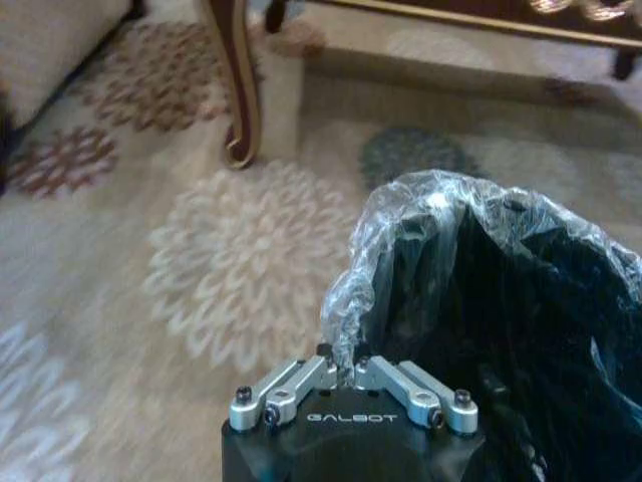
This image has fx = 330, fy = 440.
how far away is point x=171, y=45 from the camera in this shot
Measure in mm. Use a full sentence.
Point x=171, y=45 is at a depth of 1131 millimetres.
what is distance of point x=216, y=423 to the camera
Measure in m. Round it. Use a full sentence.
In camera coordinates, point x=216, y=423 has a depth of 0.49 metres.
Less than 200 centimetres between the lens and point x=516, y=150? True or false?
true
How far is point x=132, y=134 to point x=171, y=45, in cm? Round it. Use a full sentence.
The actual distance between point x=132, y=134 and point x=171, y=45 is close to 42 centimetres.
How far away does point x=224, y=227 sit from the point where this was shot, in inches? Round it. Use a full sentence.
Along the camera's viewing axis, point x=224, y=227 is 28 inches out.
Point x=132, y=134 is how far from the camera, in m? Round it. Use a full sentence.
The z-distance from the camera to point x=132, y=134 is 0.85 metres.
